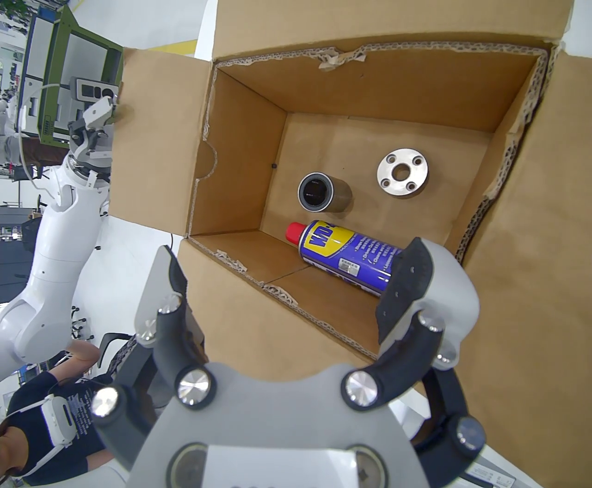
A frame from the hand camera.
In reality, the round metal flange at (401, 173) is 0.059 m wide.
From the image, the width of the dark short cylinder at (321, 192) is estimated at 0.047 m.
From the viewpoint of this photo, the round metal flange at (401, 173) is 0.279 m away.
